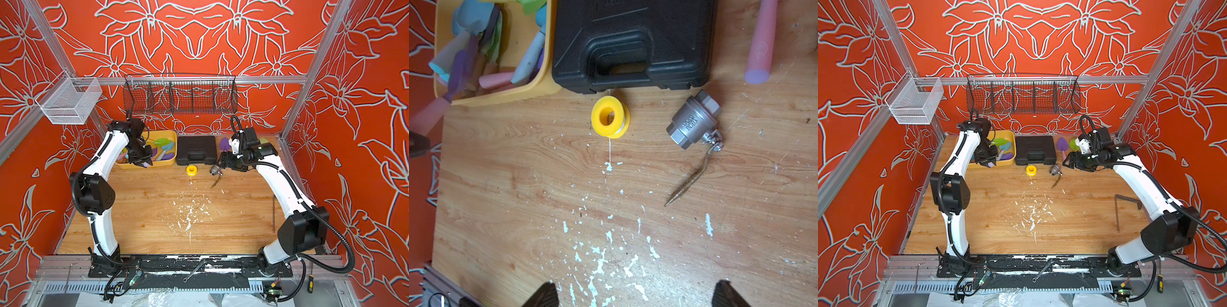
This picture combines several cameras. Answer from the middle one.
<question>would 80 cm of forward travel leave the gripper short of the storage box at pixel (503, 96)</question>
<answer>Nope</answer>
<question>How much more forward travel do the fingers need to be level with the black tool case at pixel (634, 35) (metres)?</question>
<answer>0.248 m</answer>
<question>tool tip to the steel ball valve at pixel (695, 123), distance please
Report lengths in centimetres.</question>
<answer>20.5 cm</answer>
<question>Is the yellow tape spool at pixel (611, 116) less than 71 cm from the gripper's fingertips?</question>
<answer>Yep</answer>
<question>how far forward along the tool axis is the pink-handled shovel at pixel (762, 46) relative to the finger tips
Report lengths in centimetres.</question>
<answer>20.6 cm</answer>
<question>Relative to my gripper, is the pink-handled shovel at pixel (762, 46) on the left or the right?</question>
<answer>Right</answer>
